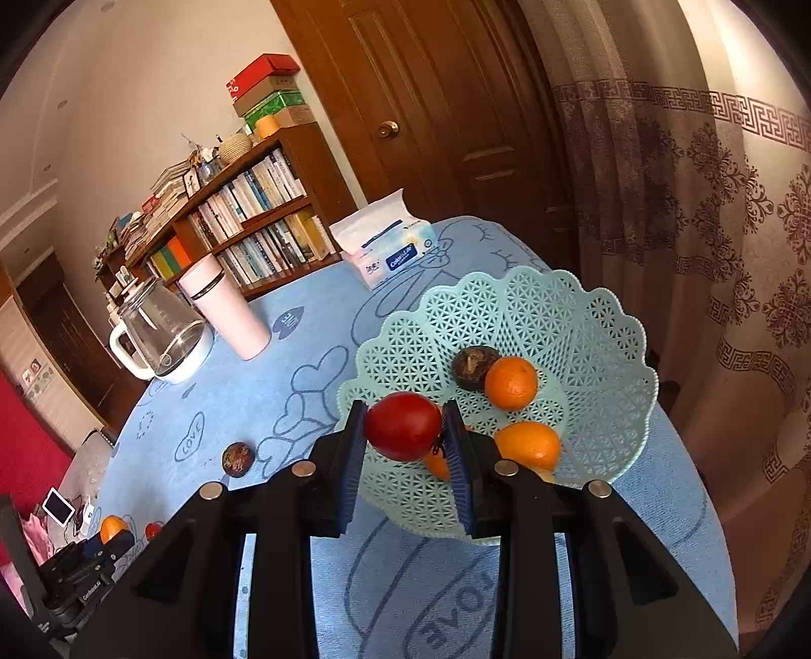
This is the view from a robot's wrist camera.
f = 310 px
If the lattice basket near (598, 388) were picked up and set down at the red fruit near (404, 424), it would have traveled across the image to the left.
toward the lattice basket near (598, 388), the camera-relative depth direction for the red fruit near (404, 424): farther
